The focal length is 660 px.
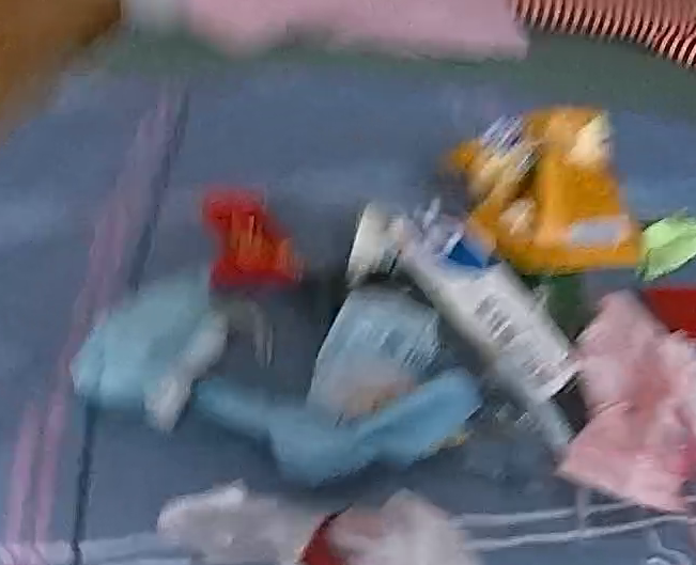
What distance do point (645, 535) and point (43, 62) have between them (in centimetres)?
85.5

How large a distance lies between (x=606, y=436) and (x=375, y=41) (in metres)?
0.727

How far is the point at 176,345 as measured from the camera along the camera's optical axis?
0.330 m

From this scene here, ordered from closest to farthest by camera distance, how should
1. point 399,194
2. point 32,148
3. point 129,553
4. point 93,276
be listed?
point 129,553, point 93,276, point 399,194, point 32,148

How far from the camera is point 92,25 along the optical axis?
92.0 centimetres

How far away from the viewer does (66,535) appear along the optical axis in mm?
284

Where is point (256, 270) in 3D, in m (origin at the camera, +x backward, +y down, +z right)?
(-0.419, -0.009, -0.058)

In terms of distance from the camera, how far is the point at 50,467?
1.026 ft

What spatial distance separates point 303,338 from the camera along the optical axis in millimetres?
401

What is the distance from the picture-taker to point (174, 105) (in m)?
0.693

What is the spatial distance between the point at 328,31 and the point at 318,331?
2.032 feet

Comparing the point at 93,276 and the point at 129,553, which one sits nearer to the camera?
the point at 129,553

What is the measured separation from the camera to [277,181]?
554 millimetres

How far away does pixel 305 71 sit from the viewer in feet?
2.600

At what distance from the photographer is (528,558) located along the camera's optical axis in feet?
0.932

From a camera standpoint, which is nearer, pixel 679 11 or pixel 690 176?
pixel 690 176

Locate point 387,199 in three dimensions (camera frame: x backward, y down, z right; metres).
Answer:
(-0.537, -0.069, 0.031)

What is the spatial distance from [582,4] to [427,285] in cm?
92.6

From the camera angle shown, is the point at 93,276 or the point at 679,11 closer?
the point at 93,276

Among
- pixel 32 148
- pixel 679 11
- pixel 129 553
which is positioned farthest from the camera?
pixel 679 11

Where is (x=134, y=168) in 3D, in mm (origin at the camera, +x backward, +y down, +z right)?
(-574, -110, -194)

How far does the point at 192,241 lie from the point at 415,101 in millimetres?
353

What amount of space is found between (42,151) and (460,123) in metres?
0.430
